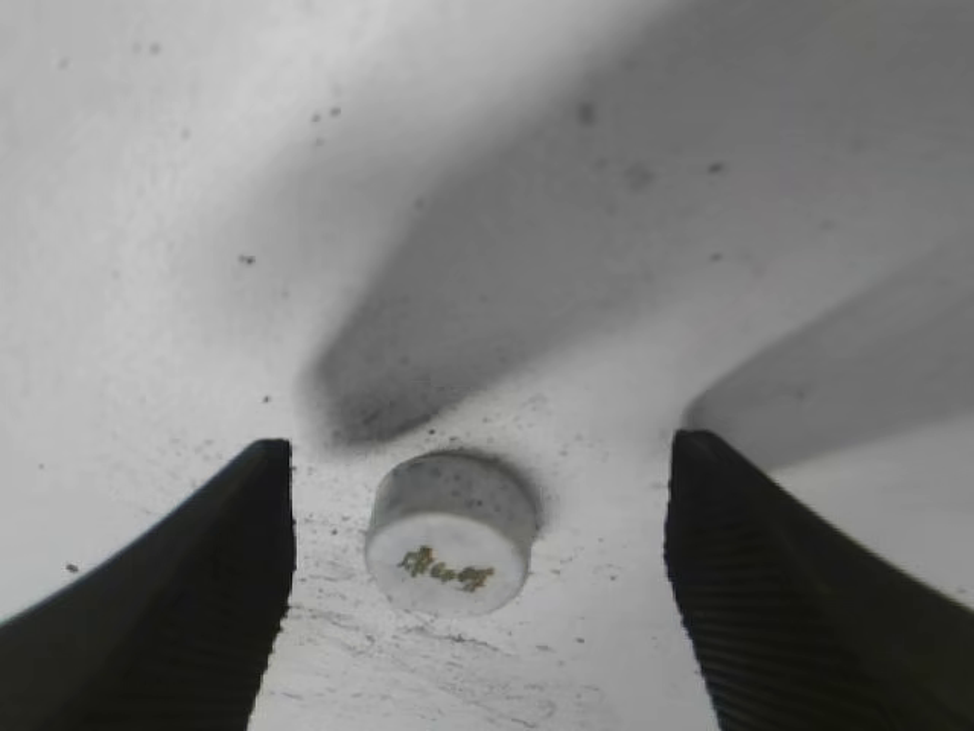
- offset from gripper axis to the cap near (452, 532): Left 0.2 inches; down 0.3 inches.
